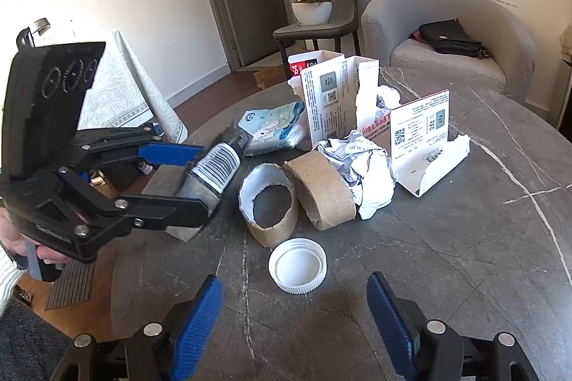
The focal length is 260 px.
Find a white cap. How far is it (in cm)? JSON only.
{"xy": [297, 264], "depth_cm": 14.3}
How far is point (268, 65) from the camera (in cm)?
210.6
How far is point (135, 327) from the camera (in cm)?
13.2
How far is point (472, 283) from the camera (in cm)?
11.5
